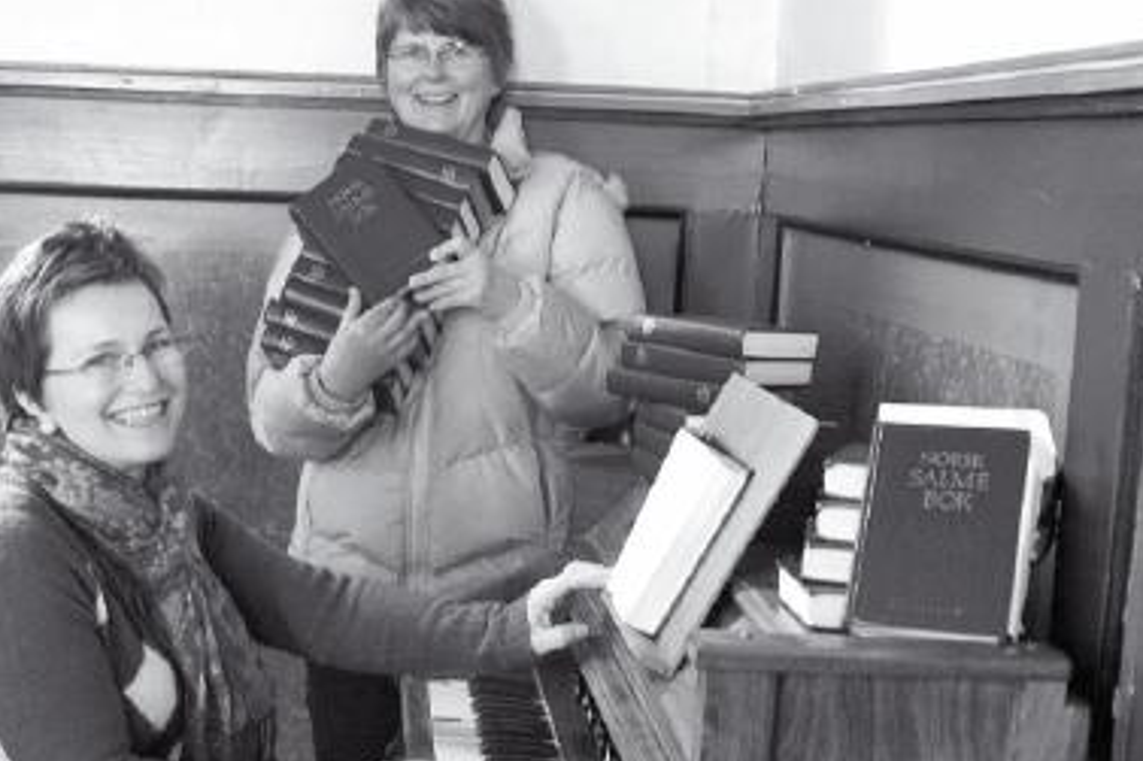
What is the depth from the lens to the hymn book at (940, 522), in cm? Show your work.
Edge pixels: (952, 405), (952, 637)
Physical size across the view ≈ 21.8 cm
Size in pixels = 637 − 405 = 232 px
Focal length ≈ 1850 px
Distance from the camera = focal length × physical size / size in pixels = 1850 × 21.8 / 232 = 173.8 cm
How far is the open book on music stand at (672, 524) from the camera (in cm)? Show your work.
Edge pixels: (780, 396), (629, 649)
Physical size across the view ≈ 31.4 cm
Size in pixels = √((780 − 629)² + (649 − 396)²) = 295 px
Distance from the camera = focal length × physical size / size in pixels = 1850 × 31.4 / 295 = 196.9 cm
